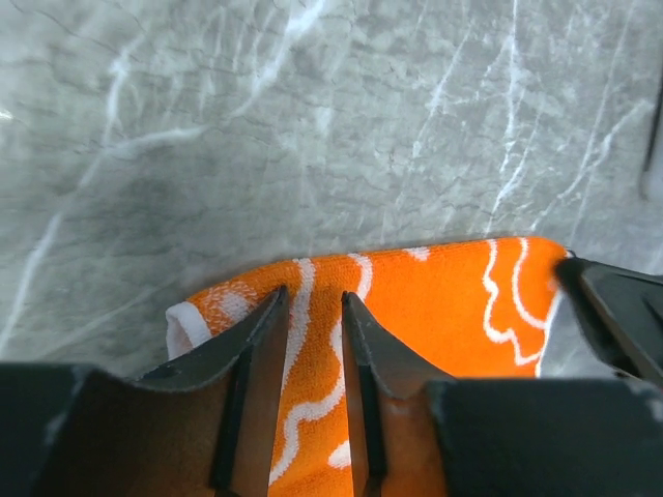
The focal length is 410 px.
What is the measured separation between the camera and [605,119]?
30.6 cm

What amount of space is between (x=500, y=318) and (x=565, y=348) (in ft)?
0.434

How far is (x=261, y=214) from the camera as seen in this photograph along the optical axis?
14.6cm

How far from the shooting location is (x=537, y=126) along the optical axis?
248 mm

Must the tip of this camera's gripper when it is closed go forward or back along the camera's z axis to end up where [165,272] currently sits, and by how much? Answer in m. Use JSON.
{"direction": "back", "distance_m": 0.020}

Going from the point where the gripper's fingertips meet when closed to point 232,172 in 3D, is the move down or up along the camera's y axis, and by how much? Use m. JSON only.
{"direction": "up", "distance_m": 0.044}

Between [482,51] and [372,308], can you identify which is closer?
[372,308]

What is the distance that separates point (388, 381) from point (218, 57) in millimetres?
112

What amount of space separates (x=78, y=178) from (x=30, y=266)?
0.027 metres

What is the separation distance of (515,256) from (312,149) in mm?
149

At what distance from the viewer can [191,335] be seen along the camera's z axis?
0.128 metres

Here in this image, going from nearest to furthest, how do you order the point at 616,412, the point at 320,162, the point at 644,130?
the point at 616,412
the point at 320,162
the point at 644,130

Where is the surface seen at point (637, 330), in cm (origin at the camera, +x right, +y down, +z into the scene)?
(17.1, 4.4, 22.2)

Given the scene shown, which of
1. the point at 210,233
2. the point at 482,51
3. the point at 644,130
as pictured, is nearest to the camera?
the point at 210,233

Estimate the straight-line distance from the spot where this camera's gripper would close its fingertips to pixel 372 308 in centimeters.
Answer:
3.7

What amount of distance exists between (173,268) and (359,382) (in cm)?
8.4

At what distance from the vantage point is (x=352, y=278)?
16.6 cm

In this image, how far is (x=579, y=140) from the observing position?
0.936 feet

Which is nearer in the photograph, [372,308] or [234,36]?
[234,36]

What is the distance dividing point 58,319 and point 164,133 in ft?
0.202

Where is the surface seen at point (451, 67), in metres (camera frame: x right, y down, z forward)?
(0.058, -0.088, 0.193)

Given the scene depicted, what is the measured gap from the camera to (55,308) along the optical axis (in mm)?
112

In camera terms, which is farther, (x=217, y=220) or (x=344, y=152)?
(x=344, y=152)

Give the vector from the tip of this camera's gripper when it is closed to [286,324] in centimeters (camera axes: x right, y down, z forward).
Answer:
(-0.9, 0.8, -1.0)

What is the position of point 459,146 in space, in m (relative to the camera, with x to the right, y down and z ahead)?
(0.066, -0.053, 0.206)

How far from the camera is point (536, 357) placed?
0.892 ft

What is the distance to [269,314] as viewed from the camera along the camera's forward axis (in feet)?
0.382
